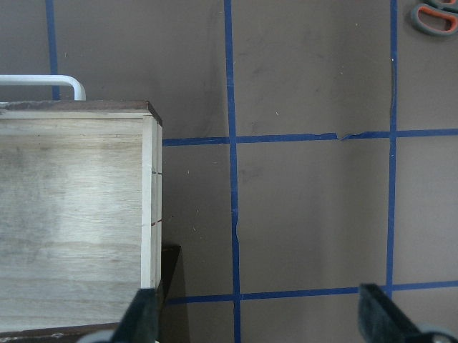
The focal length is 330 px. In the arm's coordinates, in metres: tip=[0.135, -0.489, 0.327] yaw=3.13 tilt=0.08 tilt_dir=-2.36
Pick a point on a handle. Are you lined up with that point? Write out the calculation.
Handle: pixel (7, 80)
Where the gripper would land: (228, 202)
Offset right in the picture ≈ -0.226 m
Offset up in the picture ≈ 0.148 m
Picture right, in the arm's axes = (cos(yaw), sin(yaw)) = (cos(3.13), sin(3.13)) = (-1.000, 0.012)
Picture up, in the arm's axes = (-sin(yaw), cos(yaw)) = (-0.012, -1.000)
Move = offset right × picture right + offset up × picture up = -0.226 × (-1.000, 0.012) + 0.148 × (-0.012, -1.000) = (0.224, -0.151) m
New position = tip + move = (0.135, -0.489) + (0.224, -0.151) = (0.359, -0.640) m
Distance to move = √(0.224² + (-0.151)²) = 0.270 m
Lined up (within 0.02 m)? 0.270 ≥ 0.02, so no
